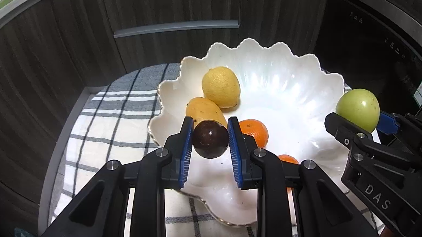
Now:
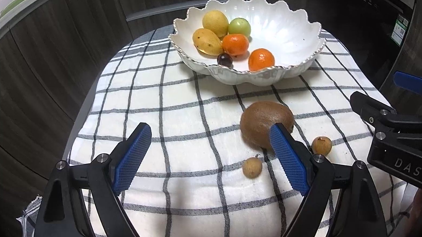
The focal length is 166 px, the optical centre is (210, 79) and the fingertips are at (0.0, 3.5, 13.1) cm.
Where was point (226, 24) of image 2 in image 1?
[236, 93]
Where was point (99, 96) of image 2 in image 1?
[69, 171]
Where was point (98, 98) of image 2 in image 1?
[68, 173]
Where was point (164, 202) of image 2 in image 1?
out of view
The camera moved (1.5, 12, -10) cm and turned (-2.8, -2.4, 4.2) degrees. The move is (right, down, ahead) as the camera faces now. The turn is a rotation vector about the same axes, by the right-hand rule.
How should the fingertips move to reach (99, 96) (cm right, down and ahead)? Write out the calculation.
Same point in image 1: (69, 171)
Lens distortion: too large to triangulate
Depth by eye ≈ 27.7 cm
Right of the camera ≈ -22.3 cm
Down from the camera ≈ 3.5 cm
From the fingertips = (right, down, depth) - fingertips = (-22.3, 3.5, 27.7) - (0.0, 3.5, 13.1) = (-22.3, 0.0, 14.6) cm
Between the fingers? no
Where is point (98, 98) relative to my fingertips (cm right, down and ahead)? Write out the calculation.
Same point in image 1: (68, 173)
Lens distortion: too large to triangulate
Depth by eye ≈ 27.4 cm
Right of the camera ≈ -22.4 cm
Down from the camera ≈ 3.8 cm
From the fingertips = (right, down, depth) - fingertips = (-22.4, 3.8, 27.4) - (0.0, 3.5, 13.1) = (-22.4, 0.3, 14.3) cm
Between the fingers? no
